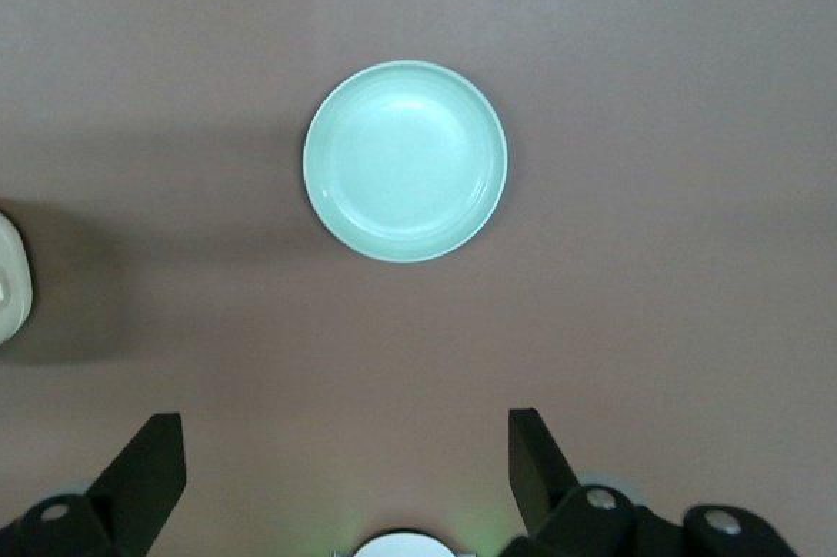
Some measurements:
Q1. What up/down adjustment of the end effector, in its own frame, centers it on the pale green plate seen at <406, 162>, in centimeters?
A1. 5.5 up

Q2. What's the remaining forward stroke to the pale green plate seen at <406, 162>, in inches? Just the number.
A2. 16.0

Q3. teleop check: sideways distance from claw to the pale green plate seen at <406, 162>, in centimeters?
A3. 2.8 right

